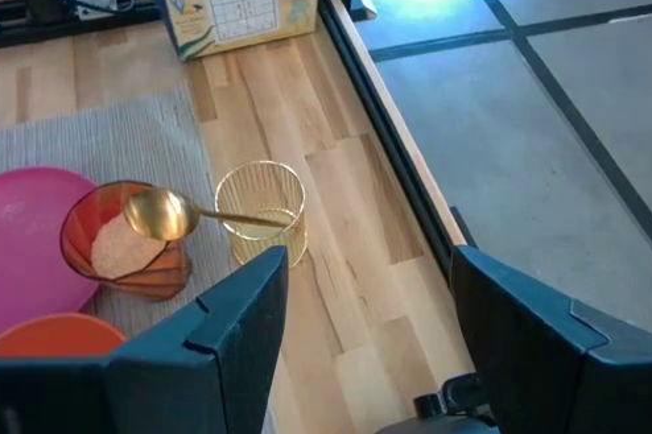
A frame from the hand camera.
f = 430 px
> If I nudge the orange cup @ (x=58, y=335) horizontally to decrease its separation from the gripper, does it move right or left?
right
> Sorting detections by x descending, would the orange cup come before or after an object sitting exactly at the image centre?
after
